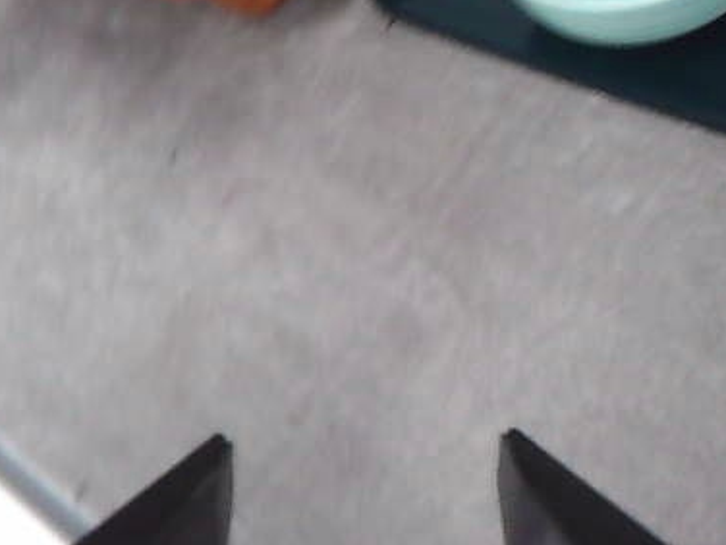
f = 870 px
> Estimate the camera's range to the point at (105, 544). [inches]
Roughly 3.6 inches.
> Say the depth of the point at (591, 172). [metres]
Roughly 0.340 metres.
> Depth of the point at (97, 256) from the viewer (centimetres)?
Roughly 42.1 centimetres.
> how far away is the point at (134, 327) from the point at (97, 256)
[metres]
Roughly 0.048 metres.
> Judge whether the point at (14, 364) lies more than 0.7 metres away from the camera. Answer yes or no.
No.
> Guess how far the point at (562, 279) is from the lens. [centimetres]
Roughly 32.8 centimetres.
